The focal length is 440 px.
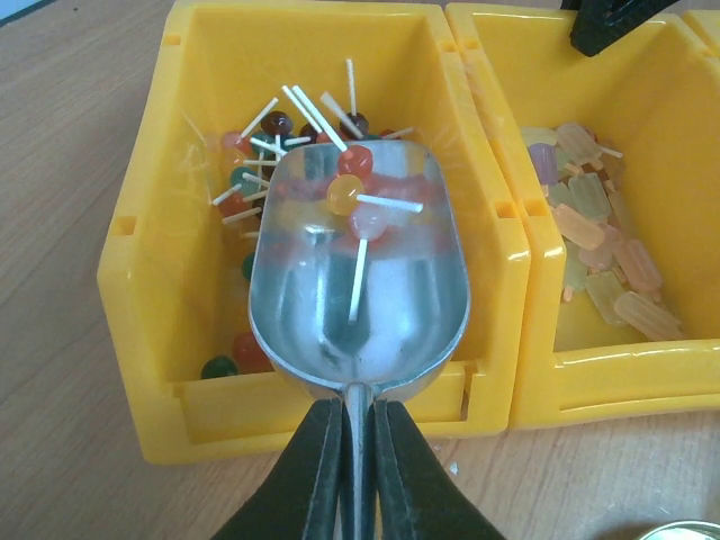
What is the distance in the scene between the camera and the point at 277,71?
0.22m

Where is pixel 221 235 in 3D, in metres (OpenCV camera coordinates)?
(-0.065, -0.018, 0.213)

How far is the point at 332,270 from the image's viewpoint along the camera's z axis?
123mm

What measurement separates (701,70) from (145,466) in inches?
11.27

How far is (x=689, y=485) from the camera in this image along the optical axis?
17.4 centimetres

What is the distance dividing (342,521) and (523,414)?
9.3cm

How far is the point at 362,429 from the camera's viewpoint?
85 mm

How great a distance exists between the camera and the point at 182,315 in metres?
0.16

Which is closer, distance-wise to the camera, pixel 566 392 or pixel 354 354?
pixel 354 354

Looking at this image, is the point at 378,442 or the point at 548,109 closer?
the point at 378,442

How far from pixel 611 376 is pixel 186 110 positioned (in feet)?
0.62

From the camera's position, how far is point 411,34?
205 millimetres

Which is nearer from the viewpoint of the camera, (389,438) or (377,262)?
(389,438)

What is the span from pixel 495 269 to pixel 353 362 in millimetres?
57

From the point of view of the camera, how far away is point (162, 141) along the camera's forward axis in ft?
0.50

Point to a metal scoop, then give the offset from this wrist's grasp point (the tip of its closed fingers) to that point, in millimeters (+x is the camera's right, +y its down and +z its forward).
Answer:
[415,293], offset (15, -29, 20)

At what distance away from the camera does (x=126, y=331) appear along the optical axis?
131mm

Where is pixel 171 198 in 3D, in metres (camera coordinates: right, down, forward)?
(-0.066, -0.026, 0.157)
